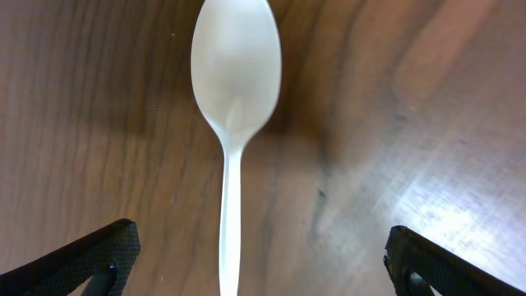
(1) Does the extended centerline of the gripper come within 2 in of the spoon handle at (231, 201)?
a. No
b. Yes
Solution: b.
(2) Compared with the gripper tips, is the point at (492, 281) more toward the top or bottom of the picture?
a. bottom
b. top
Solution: a.
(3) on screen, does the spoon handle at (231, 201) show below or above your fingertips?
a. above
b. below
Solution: a.
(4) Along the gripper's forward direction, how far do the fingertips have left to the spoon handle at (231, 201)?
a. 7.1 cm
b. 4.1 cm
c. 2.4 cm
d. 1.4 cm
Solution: b.
